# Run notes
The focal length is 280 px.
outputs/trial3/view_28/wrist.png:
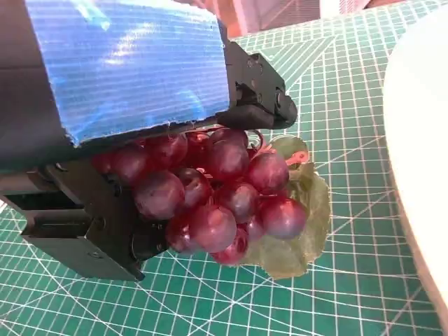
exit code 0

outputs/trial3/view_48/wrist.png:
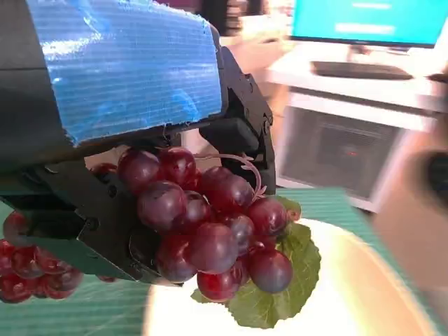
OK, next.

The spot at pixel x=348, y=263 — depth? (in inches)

The spot at pixel x=348, y=263 has a depth from the camera of 12.6 inches.

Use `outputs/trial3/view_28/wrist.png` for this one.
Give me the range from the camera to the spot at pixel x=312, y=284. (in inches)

In camera coordinates, the spot at pixel x=312, y=284 has a depth of 5.1 inches.

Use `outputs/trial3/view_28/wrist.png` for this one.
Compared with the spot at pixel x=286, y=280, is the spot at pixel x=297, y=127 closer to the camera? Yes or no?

no

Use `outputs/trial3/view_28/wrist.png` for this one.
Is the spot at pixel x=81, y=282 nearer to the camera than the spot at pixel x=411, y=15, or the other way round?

Looking at the spot at pixel x=411, y=15 and the spot at pixel x=81, y=282, the camera sits closer to the spot at pixel x=81, y=282.

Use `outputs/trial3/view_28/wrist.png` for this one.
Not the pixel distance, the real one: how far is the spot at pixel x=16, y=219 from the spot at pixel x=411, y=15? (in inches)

The straight-line distance between the spot at pixel x=16, y=219 and the spot at pixel x=411, y=15 is 16.2 inches.

